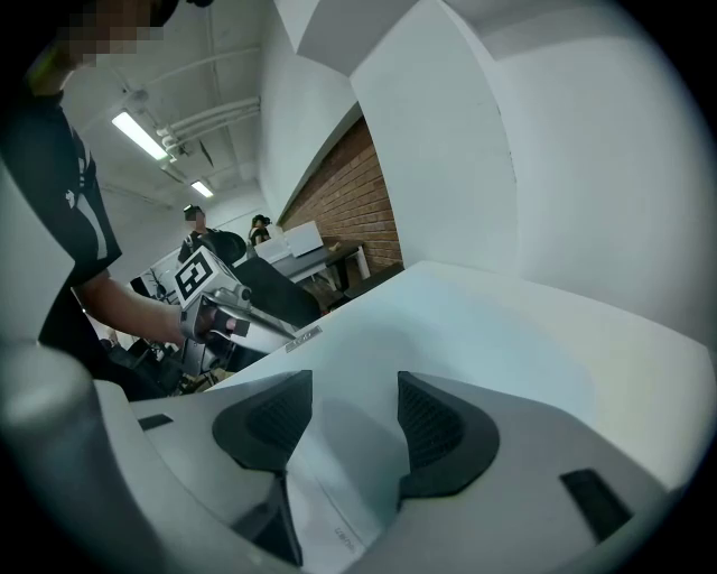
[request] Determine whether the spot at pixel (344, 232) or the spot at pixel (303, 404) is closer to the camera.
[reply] Closer: the spot at pixel (303, 404)
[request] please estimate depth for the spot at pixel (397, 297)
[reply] That's 405 millimeters.
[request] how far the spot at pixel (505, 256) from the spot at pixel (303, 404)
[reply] Just about 458 millimeters.
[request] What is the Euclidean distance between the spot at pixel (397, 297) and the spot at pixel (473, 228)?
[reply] That's roughly 258 millimeters.
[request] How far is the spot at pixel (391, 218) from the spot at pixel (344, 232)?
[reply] approx 643 millimeters
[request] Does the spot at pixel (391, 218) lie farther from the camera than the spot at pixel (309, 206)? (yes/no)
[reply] no
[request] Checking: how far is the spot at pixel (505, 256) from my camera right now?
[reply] Close to 309 millimeters.
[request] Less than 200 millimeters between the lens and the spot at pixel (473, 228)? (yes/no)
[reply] no
